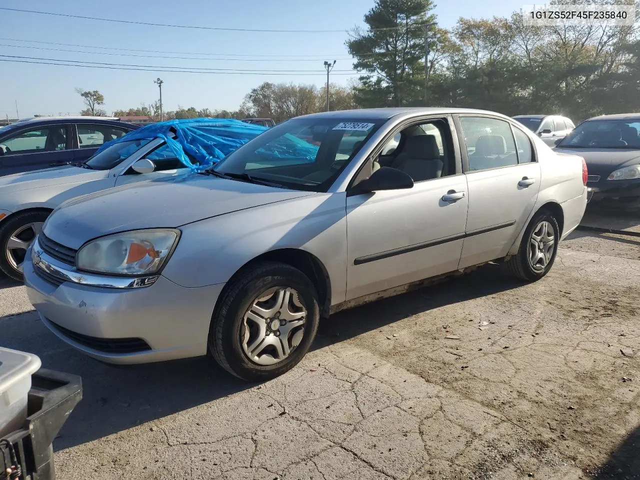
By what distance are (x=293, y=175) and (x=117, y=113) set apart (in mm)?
78078

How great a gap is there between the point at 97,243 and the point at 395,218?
1942 millimetres

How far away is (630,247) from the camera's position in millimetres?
6484

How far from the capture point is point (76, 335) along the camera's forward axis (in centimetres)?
296

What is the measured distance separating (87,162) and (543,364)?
5.62m

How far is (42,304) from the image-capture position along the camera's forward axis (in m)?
3.09

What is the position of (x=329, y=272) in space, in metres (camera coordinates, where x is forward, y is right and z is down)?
(3.45, 0.06, 0.21)

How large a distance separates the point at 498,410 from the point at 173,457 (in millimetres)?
1751

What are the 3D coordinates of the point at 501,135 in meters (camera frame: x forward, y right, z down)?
(4.77, 1.64, -0.94)

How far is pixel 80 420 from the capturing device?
2.90 m

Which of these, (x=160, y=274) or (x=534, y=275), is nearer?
(x=160, y=274)

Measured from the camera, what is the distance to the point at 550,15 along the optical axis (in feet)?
133

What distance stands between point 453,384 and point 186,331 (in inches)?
64.3

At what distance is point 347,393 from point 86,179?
4223 millimetres

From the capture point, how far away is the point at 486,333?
4.01 meters

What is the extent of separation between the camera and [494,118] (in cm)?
482

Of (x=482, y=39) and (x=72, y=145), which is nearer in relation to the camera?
(x=72, y=145)

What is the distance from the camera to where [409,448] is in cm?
262

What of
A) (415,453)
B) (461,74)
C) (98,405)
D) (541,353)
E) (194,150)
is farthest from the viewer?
(461,74)

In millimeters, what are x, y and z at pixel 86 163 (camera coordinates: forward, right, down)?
(6508, -2877, -939)

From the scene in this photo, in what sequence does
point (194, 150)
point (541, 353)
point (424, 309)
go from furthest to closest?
point (194, 150)
point (424, 309)
point (541, 353)

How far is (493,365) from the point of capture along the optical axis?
3.50 metres

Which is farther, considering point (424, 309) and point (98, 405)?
point (424, 309)
